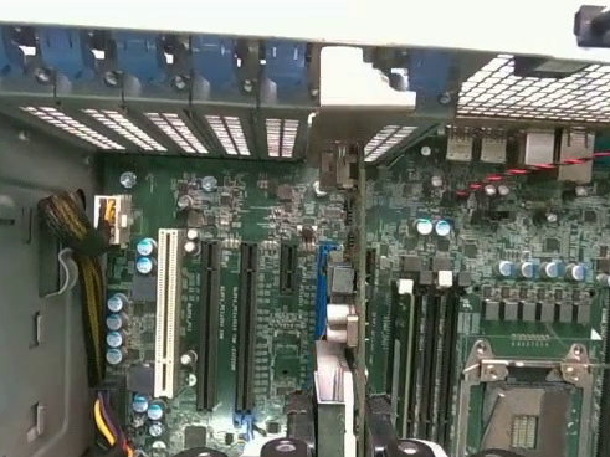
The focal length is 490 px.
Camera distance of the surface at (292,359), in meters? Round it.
0.26 m
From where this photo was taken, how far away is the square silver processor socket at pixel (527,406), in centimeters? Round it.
26 cm
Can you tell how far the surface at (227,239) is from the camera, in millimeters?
259 mm
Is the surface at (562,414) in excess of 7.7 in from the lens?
yes
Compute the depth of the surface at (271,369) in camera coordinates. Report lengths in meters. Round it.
0.26 m
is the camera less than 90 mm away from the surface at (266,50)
no
